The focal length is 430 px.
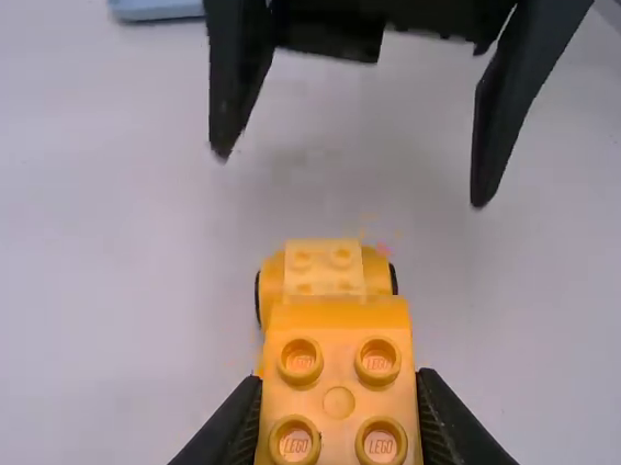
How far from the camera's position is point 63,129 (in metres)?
0.315

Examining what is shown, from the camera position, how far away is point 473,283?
207 millimetres

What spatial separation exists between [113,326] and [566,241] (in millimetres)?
233

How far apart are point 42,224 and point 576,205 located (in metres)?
0.307

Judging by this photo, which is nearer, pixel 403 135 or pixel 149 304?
pixel 149 304

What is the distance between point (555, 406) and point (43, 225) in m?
0.279

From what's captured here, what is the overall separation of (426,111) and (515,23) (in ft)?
0.493

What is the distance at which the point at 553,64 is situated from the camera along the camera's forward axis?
0.137m

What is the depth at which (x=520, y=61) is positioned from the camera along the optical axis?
137 millimetres

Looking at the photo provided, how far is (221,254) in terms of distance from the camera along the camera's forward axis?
9.08 inches

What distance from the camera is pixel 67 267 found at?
0.233m

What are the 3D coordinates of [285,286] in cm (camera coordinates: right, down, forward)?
(-0.9, 2.1, 16.7)

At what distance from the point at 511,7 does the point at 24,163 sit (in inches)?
11.78

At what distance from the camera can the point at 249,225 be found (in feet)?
0.796

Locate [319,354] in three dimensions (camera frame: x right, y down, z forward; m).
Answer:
(0.002, 0.025, 0.088)

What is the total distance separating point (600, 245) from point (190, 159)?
246mm

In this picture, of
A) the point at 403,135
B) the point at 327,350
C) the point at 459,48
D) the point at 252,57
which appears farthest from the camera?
the point at 459,48

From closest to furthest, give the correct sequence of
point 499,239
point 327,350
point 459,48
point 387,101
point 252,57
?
point 327,350, point 252,57, point 499,239, point 387,101, point 459,48

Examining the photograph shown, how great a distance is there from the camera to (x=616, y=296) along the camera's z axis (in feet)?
0.642

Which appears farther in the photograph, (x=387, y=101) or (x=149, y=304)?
(x=387, y=101)

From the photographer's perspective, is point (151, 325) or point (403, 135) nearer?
point (151, 325)

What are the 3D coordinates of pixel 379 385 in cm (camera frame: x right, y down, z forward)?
(1.4, 3.1, 8.6)

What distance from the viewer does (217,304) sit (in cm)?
21.1
